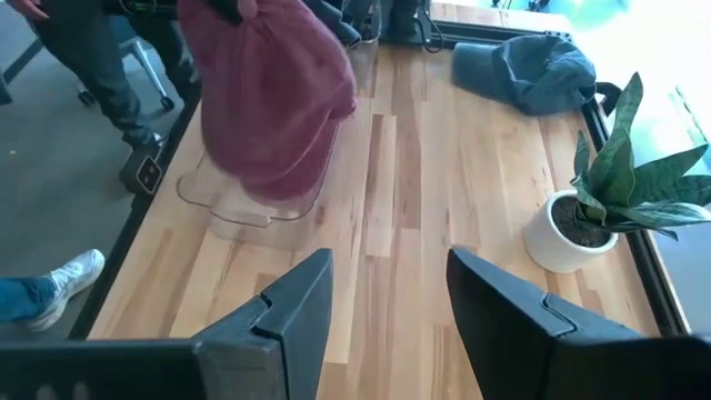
Input: where is the grey hat relative to the camera? answer as x, y, z in cm, using x right, y up, z forward.
Output: (32.7, 24.7, 69.3)
